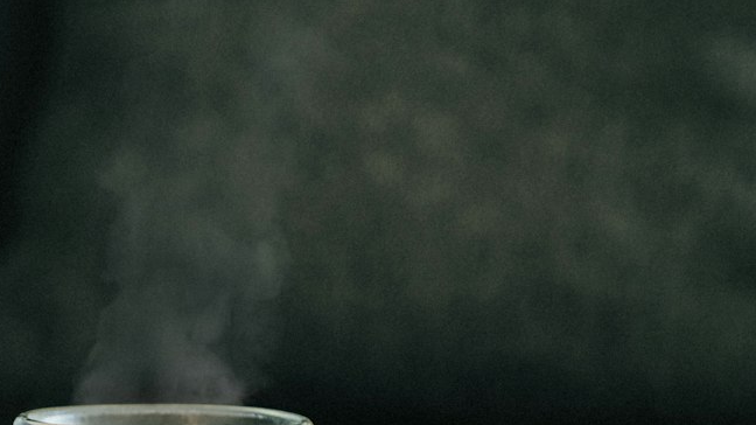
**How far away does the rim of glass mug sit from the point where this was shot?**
0.511 m

